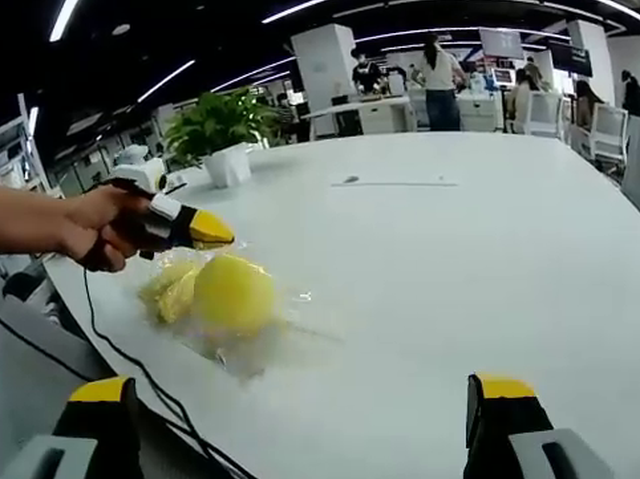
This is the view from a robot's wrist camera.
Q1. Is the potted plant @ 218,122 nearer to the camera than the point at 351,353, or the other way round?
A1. point at 351,353

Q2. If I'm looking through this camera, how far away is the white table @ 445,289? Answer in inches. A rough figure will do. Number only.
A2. 11

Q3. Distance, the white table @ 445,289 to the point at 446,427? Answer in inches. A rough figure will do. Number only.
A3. 6

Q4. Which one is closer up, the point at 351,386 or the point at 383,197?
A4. point at 351,386

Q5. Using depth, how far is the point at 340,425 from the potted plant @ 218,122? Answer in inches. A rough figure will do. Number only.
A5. 33

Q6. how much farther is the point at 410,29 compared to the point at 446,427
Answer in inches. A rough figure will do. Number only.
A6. 185

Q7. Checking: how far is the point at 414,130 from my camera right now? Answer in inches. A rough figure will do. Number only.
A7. 120

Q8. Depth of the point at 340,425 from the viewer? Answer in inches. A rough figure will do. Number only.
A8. 7

